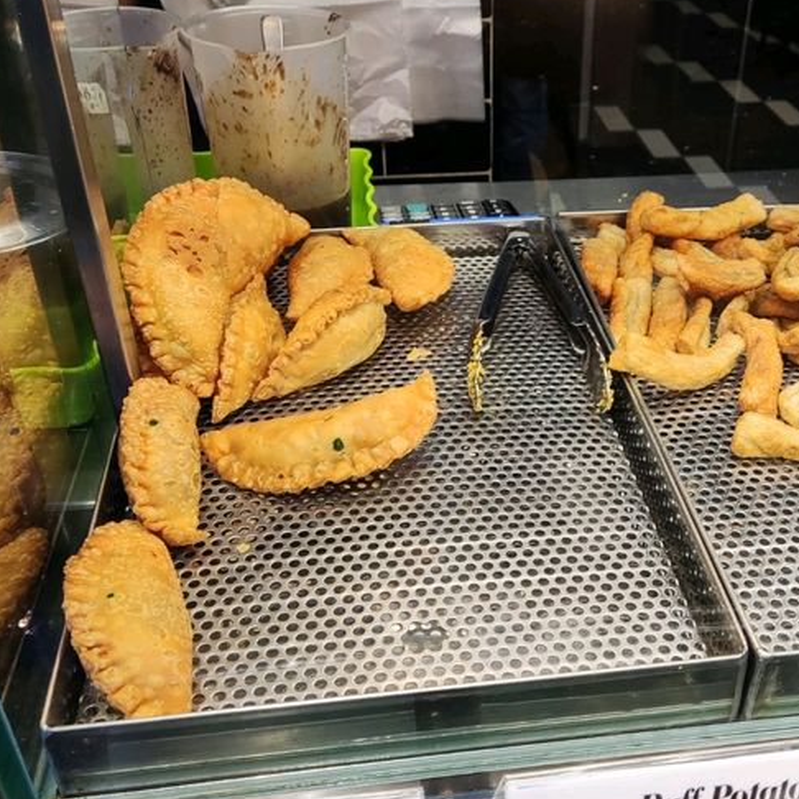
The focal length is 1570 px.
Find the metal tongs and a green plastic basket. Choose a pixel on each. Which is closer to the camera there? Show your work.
Metal tongs: pixel (563, 304), depth ≈ 90.2 cm
Green plastic basket: pixel (206, 170), depth ≈ 101.6 cm
Depths: 90.2 < 101.6
Closer: metal tongs
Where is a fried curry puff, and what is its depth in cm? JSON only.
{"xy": [324, 441], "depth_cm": 76.1}
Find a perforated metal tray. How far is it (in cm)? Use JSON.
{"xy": [434, 571], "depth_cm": 72.1}
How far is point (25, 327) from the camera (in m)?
0.724
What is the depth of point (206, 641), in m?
0.686
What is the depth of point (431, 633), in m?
0.691
